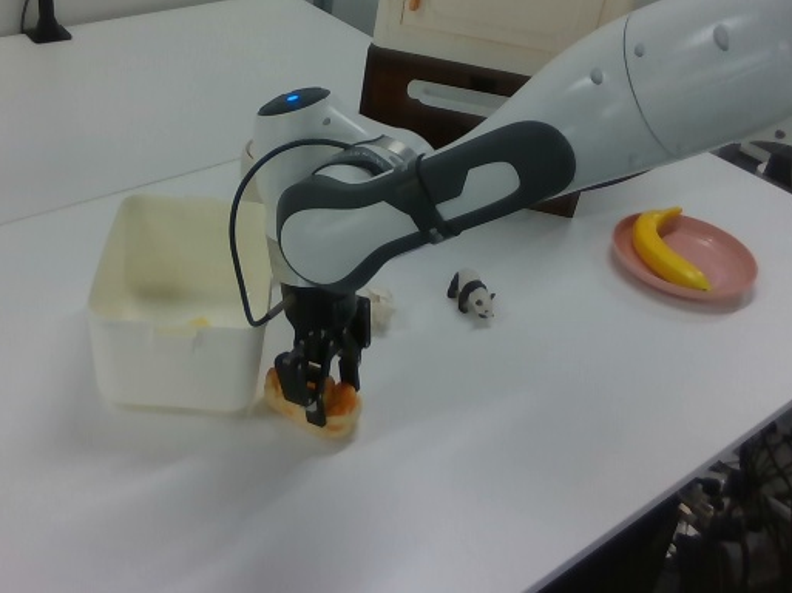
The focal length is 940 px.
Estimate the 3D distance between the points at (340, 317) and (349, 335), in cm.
5.9
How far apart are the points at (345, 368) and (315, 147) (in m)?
0.301
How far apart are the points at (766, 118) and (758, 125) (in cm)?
0.9
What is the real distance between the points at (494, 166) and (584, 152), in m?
0.060
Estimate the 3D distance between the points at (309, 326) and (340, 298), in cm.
4.2
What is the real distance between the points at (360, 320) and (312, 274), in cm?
27.0
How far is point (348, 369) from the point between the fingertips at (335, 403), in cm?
3.9
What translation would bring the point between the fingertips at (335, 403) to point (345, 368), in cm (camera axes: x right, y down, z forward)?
1.0, -3.6, 1.2
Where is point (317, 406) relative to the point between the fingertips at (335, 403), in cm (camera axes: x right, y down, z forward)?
-2.0, -0.5, -4.2
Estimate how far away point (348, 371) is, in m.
1.023
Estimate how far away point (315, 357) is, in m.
0.944
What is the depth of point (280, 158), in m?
0.831
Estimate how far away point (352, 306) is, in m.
0.930
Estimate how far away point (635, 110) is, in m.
0.621
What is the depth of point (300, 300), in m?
0.911
